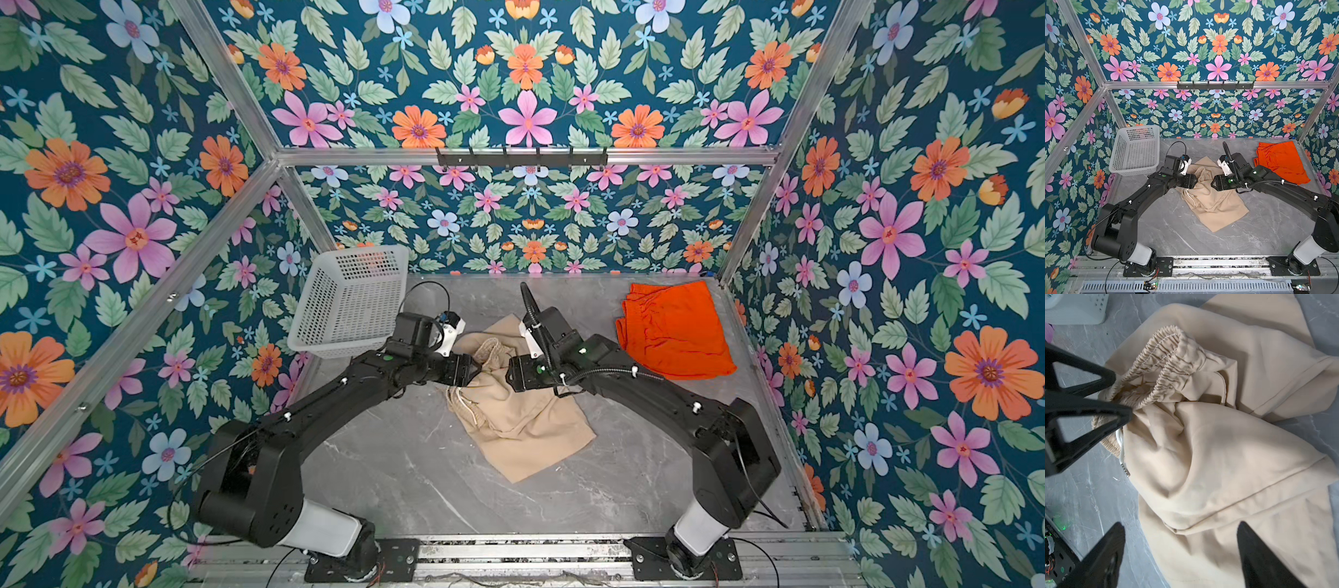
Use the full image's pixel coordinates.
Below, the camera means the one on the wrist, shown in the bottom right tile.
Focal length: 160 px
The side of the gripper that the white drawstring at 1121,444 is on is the left.
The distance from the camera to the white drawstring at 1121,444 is 8.1 in.
